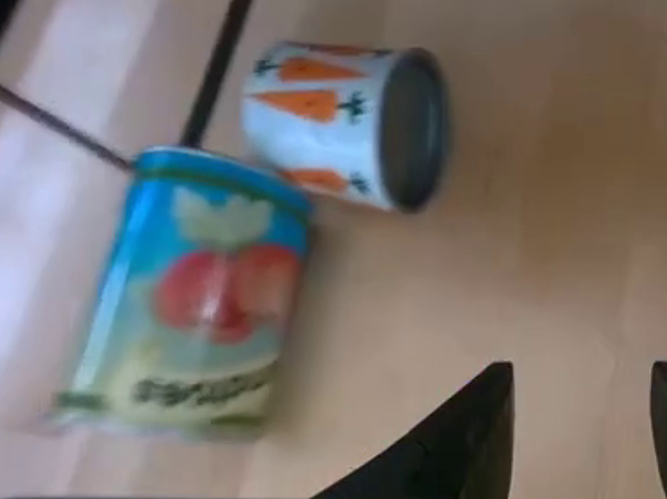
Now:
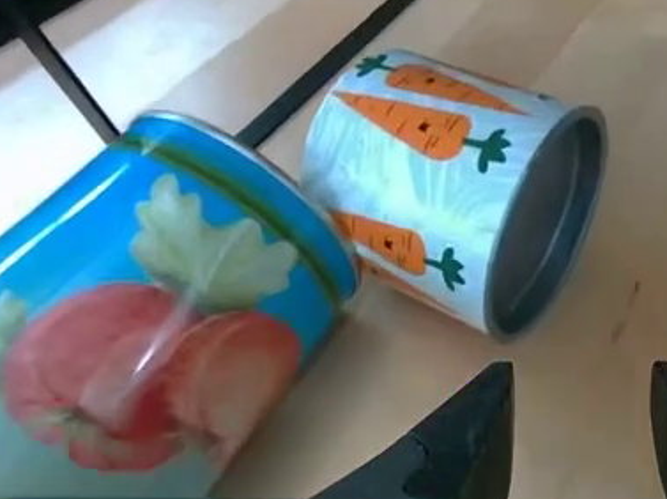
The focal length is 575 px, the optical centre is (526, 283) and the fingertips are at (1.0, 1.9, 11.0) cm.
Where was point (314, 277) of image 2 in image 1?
[286, 213]
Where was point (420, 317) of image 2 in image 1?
[358, 213]
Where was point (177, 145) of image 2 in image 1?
[174, 167]
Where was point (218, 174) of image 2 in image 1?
[205, 175]
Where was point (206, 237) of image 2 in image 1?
[216, 214]
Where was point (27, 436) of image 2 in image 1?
[183, 338]
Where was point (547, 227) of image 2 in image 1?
[419, 132]
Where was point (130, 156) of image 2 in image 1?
[152, 182]
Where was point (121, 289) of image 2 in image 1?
[188, 257]
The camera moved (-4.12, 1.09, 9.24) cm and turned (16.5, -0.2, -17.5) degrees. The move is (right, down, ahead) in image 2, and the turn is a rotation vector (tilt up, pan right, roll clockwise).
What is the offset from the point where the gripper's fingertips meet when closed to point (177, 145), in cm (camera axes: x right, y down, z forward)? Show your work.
Same point in image 1: (174, 167)
Lens distortion: small
Without the rotation = (174, 167) rotated by (-16.5, 0.2, 17.5) degrees = (215, 236)
Disparity in y = 236 − 145 = 91 px
Pixels from centre = 236 − 283 = -47 px
Depth = (focal length × move down − pixels from centre × move ahead) ÷ disparity = (575 × 1.09 − (-47) × 9.24) ÷ 91 = (626.75 − (-434.28)) ÷ 91 = 1061.03 ÷ 91 = 11.7 cm
Right of the camera = (x − centre x) × depth ÷ focal length = (177 − 526) × 11.7 ÷ 575 = -7.1 cm
Down from the camera = (y − centre y) × depth ÷ focal length = (145 − 283) × 11.7 ÷ 575 = -2.8 cm
Offset = (right, down, depth) − fingertips = (-7.1, -2.8, 11.7) − (1.0, 1.9, 11.0) = (-8.1, -4.7, 0.7) cm
Would closing now pinch that exact spot? no
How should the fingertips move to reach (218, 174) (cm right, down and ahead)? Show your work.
Same point in image 1: (205, 175)
Lens distortion: small
Without the rotation = (205, 175) rotated by (-16.5, 0.2, 17.5) degrees = (240, 252)
Disparity in y = 252 − 174 = 78 px
Pixels from centre = 252 − 283 = -31 px
Depth = (focal length × move down − pixels from centre × move ahead) ÷ disparity = (575 × 1.09 − (-31) × 9.24) ÷ 78 = (626.75 − (-286.44)) ÷ 78 = 913.19 ÷ 78 = 11.7 cm
Right of the camera = (x − centre x) × depth ÷ focal length = (218 − 526) × 11.7 ÷ 575 = -6.3 cm
Down from the camera = (y − centre y) × depth ÷ focal length = (174 − 283) × 11.7 ÷ 575 = -2.2 cm
Offset = (right, down, depth) − fingertips = (-6.3, -2.2, 11.7) − (1.0, 1.9, 11.0) = (-7.3, -4.1, 0.7) cm
Would closing now pinch that exact spot? no
